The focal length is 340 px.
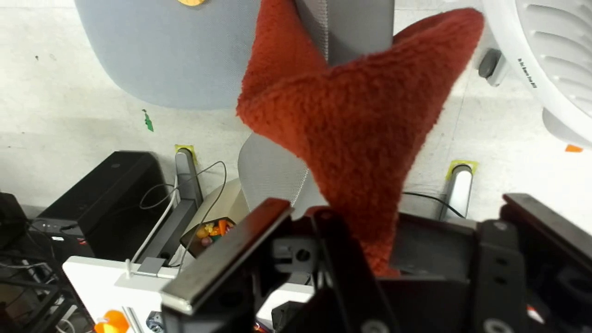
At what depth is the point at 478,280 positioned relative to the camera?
83mm

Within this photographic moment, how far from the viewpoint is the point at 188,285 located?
3.52 inches

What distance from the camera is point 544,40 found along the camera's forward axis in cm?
42.3

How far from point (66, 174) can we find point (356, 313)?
1.892 meters

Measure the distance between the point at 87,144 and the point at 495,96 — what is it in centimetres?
161.4

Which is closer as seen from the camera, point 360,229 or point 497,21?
point 360,229

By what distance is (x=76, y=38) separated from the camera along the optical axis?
1.236 m

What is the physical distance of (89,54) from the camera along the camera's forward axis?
4.143ft

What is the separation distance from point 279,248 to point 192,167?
4.577 ft

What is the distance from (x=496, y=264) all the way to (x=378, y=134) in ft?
0.184

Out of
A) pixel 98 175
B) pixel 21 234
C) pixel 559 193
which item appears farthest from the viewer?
pixel 21 234

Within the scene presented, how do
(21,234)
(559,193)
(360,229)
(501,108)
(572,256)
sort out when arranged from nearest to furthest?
(572,256)
(360,229)
(501,108)
(559,193)
(21,234)

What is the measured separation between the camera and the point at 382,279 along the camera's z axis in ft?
0.309

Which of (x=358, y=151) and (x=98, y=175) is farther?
(x=98, y=175)

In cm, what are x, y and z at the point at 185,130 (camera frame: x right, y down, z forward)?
(-44.4, -14.6, 137.0)

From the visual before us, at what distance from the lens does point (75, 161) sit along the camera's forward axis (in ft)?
5.122

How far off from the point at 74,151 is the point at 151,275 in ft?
3.308

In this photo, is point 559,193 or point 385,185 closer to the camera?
point 385,185

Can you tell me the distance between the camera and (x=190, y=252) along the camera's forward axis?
1349 millimetres

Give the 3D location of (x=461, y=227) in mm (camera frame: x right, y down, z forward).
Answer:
(58, 21, 118)

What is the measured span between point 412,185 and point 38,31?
4.934ft

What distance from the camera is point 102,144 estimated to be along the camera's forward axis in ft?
4.863

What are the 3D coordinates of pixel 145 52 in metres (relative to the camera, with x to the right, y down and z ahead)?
(-0.313, -0.240, 0.711)
